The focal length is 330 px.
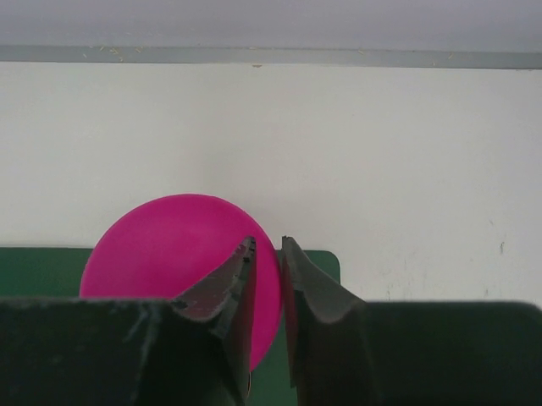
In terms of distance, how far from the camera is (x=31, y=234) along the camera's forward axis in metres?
0.300

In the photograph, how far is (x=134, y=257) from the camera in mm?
141

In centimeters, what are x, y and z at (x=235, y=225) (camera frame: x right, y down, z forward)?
(-1.6, 0.9, 14.7)

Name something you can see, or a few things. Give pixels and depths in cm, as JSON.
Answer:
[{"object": "goblet", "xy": [169, 245], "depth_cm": 14.3}]

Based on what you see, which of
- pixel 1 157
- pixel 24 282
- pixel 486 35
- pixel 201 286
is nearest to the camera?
pixel 201 286

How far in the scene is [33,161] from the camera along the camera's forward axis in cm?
31.9

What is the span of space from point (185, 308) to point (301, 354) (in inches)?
1.12

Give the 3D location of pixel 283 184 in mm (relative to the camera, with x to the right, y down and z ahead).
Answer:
(11, -20, 324)

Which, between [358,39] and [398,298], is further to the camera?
[358,39]

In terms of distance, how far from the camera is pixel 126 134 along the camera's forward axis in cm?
33.1

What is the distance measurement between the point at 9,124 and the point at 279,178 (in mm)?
276

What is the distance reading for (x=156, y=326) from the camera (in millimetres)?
35

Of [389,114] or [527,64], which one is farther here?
[527,64]

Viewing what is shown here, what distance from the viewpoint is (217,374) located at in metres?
0.063

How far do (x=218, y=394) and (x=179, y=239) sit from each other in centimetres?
8.3

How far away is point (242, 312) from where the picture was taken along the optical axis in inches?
3.60

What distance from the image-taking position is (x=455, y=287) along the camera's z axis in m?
0.306

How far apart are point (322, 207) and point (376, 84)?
15.7cm
